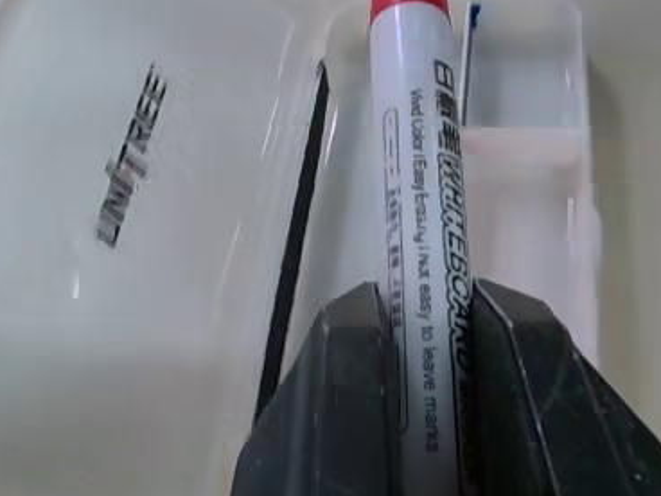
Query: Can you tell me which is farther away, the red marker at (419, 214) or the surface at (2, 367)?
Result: The surface at (2, 367).
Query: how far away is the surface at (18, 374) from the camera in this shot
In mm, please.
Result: 154mm.
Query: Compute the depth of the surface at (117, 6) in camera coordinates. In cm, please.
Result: 19.8cm.
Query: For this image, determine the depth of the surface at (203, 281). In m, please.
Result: 0.197m.
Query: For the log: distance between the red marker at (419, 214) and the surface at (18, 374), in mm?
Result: 104mm.
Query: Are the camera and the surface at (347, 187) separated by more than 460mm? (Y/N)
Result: N.
